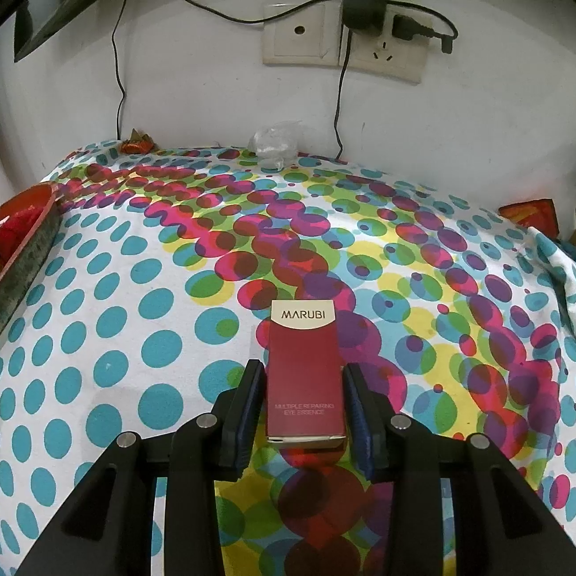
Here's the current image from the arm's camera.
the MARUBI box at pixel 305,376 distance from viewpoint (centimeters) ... 9.5
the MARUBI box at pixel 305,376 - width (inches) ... 1.1
